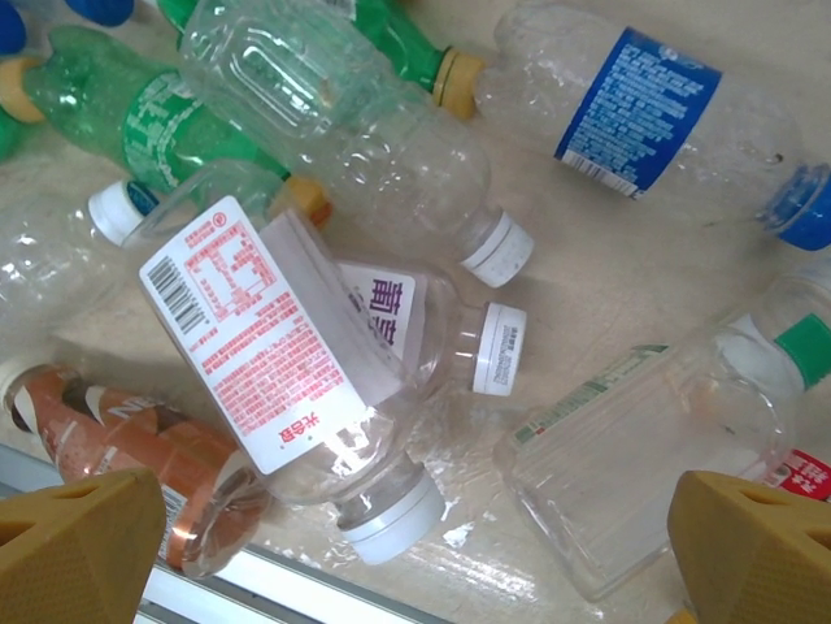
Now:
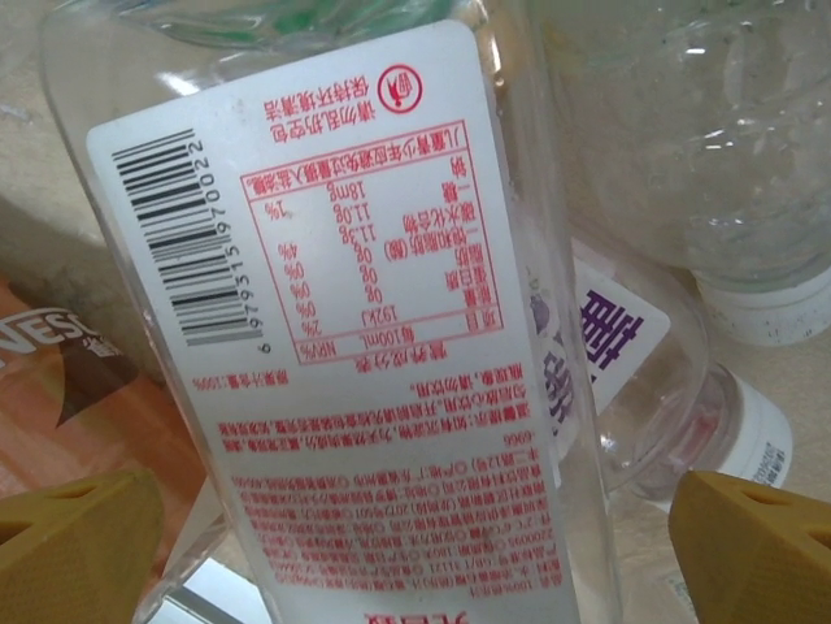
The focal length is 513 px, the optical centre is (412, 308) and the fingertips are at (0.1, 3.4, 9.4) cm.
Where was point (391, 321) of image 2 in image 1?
[241, 292]
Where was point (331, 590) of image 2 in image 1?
[262, 426]
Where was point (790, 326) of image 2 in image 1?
[504, 266]
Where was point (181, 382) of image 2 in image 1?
[181, 351]
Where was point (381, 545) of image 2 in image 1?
[269, 389]
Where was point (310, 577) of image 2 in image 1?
[253, 424]
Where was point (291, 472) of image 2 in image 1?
[229, 371]
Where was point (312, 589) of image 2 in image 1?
[256, 430]
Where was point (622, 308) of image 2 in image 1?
[390, 281]
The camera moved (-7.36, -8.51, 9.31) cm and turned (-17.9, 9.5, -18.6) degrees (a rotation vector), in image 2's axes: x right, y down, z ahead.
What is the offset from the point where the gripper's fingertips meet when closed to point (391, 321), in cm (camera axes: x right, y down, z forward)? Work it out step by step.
Same point in image 1: (241, 292)
Lens distortion: small
With the camera's turn undone = (241, 292) rotated by (17.9, -9.5, 18.6) degrees = (167, 39)
Parallax in y = 39 - 321 = -282 px
Pixels from centre = 39 - 308 = -269 px
Depth = (focal length × move down - pixels from centre × move ahead) / parallax = (513 × (-8.51) - (-269) × 9.31) / (-282) = (-4365.63 - (-2504.39)) / (-282) = -1861.24 / (-282) = 6.6 cm
Right of the camera = (x - centre x) × depth / focal length = (391 - 412) × 6.6 / 513 = -0.3 cm
Down from the camera = (y - centre y) × depth / focal length = (321 - 308) × 6.6 / 513 = 0.2 cm
From the fingertips = (right, down, depth) - fingertips = (-0.3, 0.2, 6.6) - (0.1, 3.4, 9.4) = (-0.4, -3.2, -2.8) cm
Between the fingers? no
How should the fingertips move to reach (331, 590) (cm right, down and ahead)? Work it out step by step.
Same point in image 1: (262, 426)
Lens distortion: small
With the camera's turn undone = (262, 426) rotated by (17.9, -9.5, 18.6) degrees = (161, 197)
Parallax in y = 197 - 590 = -393 px
Pixels from centre = 197 - 308 = -111 px
Depth = (focal length × move down - pixels from centre × move ahead) / parallax = (513 × (-8.51) - (-111) × 9.31) / (-393) = (-4365.63 - (-1033.41)) / (-393) = -3332.22 / (-393) = 8.5 cm
Right of the camera = (x - centre x) × depth / focal length = (331 - 412) × 8.5 / 513 = -1.3 cm
Down from the camera = (y - centre y) × depth / focal length = (590 - 308) × 8.5 / 513 = 4.7 cm
From the fingertips = (right, down, depth) - fingertips = (-1.3, 4.7, 8.5) - (0.1, 3.4, 9.4) = (-1.4, 1.3, -0.9) cm
Between the fingers? yes
